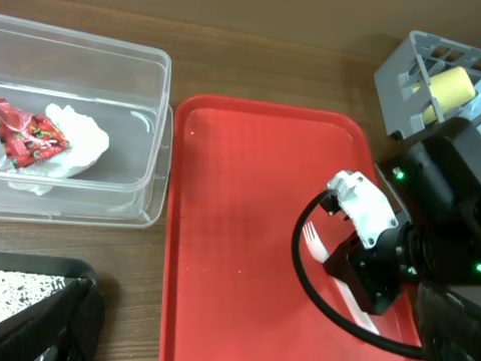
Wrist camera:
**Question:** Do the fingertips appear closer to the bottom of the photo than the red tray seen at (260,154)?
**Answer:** Yes.

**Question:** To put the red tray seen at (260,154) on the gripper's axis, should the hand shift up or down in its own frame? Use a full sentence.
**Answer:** To aim directly at the red tray seen at (260,154), the end effector must shift, in its own frame, down.

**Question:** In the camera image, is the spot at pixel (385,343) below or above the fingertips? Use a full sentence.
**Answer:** In the camera image, the spot at pixel (385,343) is below the fingertips.

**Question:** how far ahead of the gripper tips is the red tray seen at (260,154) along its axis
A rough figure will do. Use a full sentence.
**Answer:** In the pointing direction, the distance still to close between the jaws and the red tray seen at (260,154) is 365 millimetres.

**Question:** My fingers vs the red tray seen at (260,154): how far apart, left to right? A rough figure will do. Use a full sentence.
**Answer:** The off-center distance of the red tray seen at (260,154) from the gripper centerline is 3 millimetres right.

